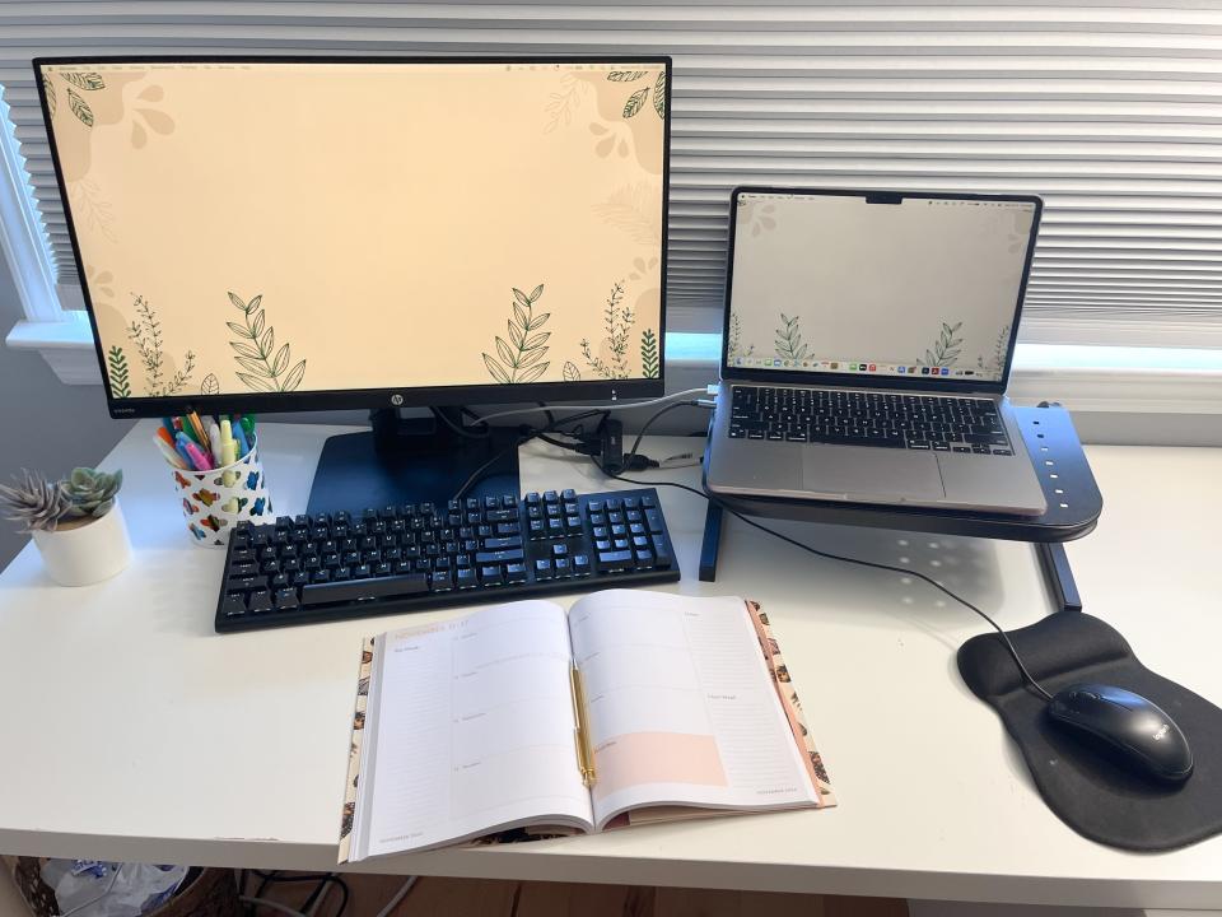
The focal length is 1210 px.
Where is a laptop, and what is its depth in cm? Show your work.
Location: (873, 350)
Endpoints: (866, 503), (884, 192)
Size in pixels = √((884 - 866)² + (503 - 192)²) = 312 px
Real size ≈ 30.9 cm
Depth = focal length × real size / size in pixels = 1210 × 30.9 / 312 = 119.8 cm
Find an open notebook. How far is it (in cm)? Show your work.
Location: (573, 724)
Endpoints: (351, 746), (794, 697)
Size in pixels = √((794 - 351)² + (746 - 697)²) = 446 px
Real size ≈ 35.3 cm
Depth = focal length × real size / size in pixels = 1210 × 35.3 / 446 = 95.8 cm
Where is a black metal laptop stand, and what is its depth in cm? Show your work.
Location: (1036, 530)
Endpoints: (704, 534), (1101, 496)
Size in pixels = √((1101 - 704)² + (534 - 496)²) = 399 px
Real size ≈ 36.2 cm
Depth = focal length × real size / size in pixels = 1210 × 36.2 / 399 = 109.8 cm
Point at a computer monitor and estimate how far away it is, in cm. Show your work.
Location: (365, 229)
Endpoints: (70, 219), (661, 240)
Size in pixels = √((661 - 70)² + (240 - 219)²) = 591 px
Real size ≈ 54.5 cm
Depth = focal length × real size / size in pixels = 1210 × 54.5 / 591 = 111.6 cm
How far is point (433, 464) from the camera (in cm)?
127.0
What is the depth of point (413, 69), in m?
1.074
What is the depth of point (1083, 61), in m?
1.179
